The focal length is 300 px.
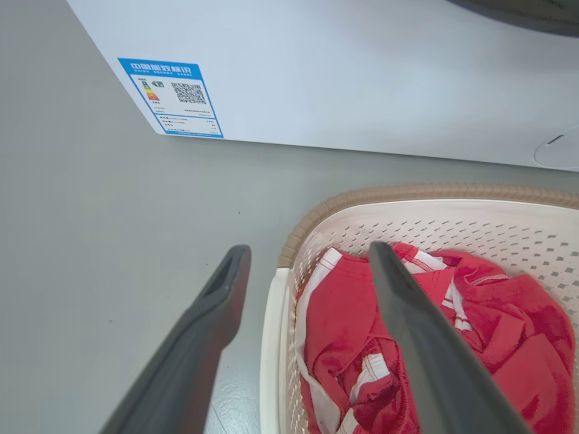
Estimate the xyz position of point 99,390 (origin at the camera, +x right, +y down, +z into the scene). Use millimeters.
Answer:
(-188, 173, 301)

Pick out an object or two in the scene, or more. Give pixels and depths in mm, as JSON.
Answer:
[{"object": "washer", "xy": [389, 88], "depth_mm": 271}, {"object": "blue label", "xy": [172, 97], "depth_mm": 327}]

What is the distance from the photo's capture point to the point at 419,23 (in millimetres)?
209

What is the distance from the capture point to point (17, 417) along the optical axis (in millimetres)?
289

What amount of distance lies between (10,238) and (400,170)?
449mm

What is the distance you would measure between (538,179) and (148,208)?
1.611 feet

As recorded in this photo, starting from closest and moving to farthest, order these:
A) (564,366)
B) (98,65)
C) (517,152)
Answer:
(564,366) → (517,152) → (98,65)

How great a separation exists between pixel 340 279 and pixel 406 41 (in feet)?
0.681

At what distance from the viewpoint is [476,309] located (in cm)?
28.9

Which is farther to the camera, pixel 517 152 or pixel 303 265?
pixel 517 152

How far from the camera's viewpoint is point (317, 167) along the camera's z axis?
0.381m

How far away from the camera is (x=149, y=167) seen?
1.201 feet

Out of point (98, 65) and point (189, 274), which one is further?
point (98, 65)

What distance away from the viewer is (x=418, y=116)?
299mm

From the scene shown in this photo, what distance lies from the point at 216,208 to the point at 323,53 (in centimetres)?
19.9

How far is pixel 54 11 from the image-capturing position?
42.5 centimetres

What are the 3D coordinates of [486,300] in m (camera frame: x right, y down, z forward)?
(0.206, 0.087, 0.293)

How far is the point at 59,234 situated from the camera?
336 mm
